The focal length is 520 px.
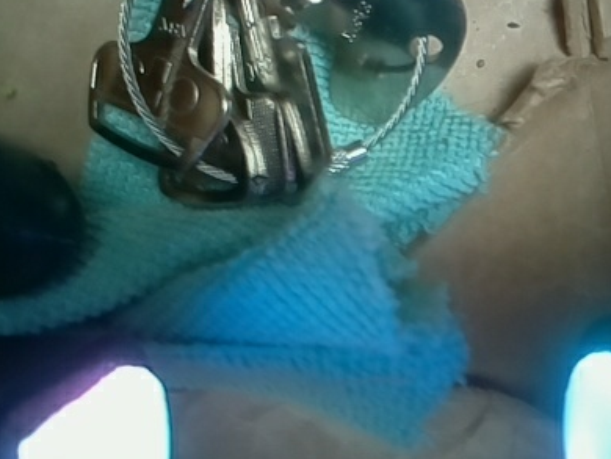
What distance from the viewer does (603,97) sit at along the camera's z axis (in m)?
0.102

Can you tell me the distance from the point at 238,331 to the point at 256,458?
4.7cm

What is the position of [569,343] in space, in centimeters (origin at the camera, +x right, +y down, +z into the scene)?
(6.1, 2.7, 11.7)

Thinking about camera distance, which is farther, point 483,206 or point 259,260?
point 483,206

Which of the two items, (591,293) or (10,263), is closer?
(10,263)

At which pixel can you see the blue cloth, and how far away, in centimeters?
[314, 290], 7.4 centimeters

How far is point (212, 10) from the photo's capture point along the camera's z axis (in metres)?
0.084

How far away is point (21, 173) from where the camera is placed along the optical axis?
0.076 m

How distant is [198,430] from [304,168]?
0.060 metres

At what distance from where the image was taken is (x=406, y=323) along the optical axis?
0.078 metres

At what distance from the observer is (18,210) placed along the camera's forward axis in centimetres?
7.3

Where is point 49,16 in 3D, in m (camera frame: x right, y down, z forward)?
(-0.045, -0.037, 0.088)

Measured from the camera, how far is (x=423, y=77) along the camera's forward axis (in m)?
0.090

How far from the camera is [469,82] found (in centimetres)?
9.9

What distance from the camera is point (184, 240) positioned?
88 millimetres

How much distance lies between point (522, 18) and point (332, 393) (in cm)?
7.9

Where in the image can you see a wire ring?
[248, 54]

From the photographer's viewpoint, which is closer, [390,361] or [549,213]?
[390,361]

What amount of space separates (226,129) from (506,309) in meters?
0.073
